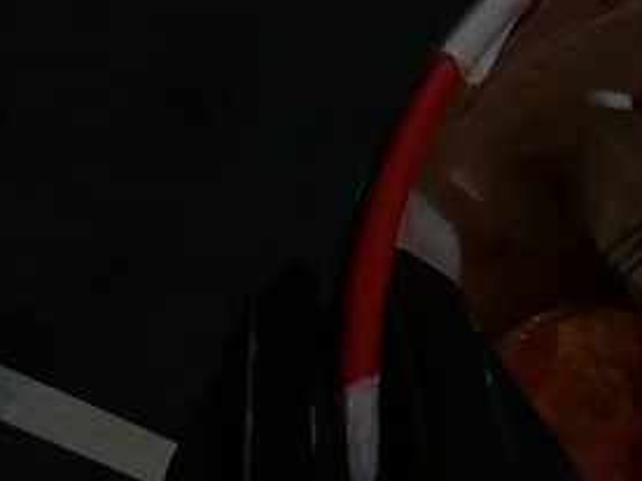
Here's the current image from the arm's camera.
- What is the distance between the camera and point (96, 337) in cm?
= 66.3
- Identify the one closer to the camera: point (346, 360) or point (566, 124).
= point (346, 360)
- From where the camera stands, is point (505, 272) or point (269, 17) closer?
= point (505, 272)
- From point (505, 272), how far is point (269, 17) in cm?
= 62.3
- Please report the distance between the lens and point (528, 190). Give it in cm.
= 14.4
- Quick check: how far is point (346, 360) from point (500, 328) in cm?
= 7.7
- Can you tell how far point (500, 328) is from the camera in cm?
= 15.2
